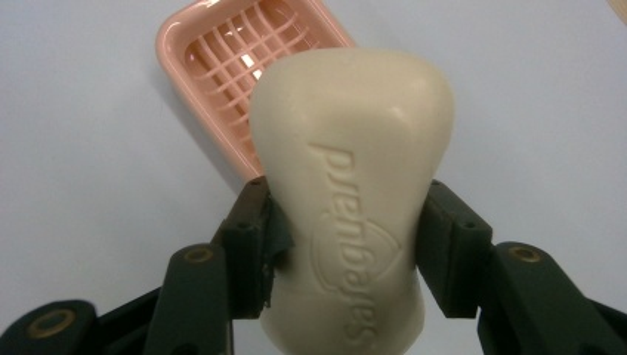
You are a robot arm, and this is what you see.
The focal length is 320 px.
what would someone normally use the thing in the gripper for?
it's normally used for washing hands or the body.
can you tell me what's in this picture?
a black gripper is holding a cream bar of safeguard soap above a pale surface, with a pink grid-bottomed soap dish behind it.
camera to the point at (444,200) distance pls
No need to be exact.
0.08 meters.
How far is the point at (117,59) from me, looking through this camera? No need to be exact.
0.17 meters.
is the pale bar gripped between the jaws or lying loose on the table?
it's gripped between the two black jaws.
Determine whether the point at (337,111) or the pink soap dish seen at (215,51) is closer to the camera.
The point at (337,111).
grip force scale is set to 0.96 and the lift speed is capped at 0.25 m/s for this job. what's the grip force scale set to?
it's set to 0.96
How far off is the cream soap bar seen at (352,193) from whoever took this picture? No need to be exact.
0.07 meters.
